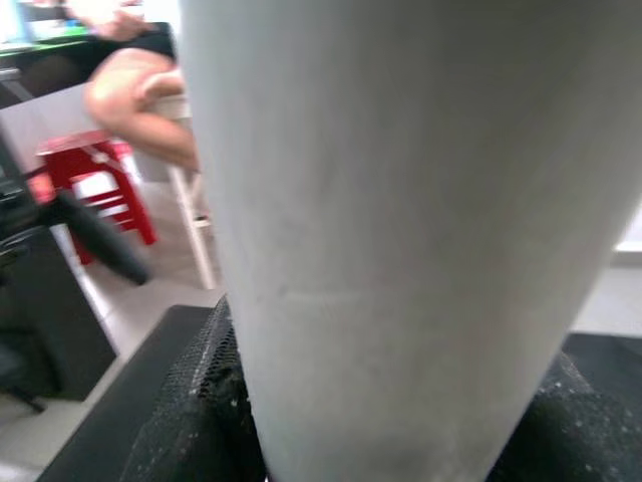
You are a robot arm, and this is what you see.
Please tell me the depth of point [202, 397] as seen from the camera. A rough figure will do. Maybe 6 cm.
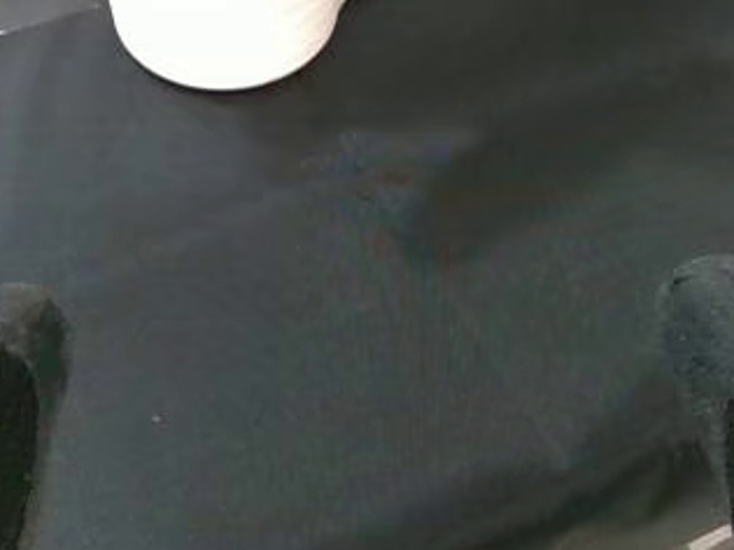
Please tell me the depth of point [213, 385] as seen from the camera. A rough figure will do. Maybe 18 cm.
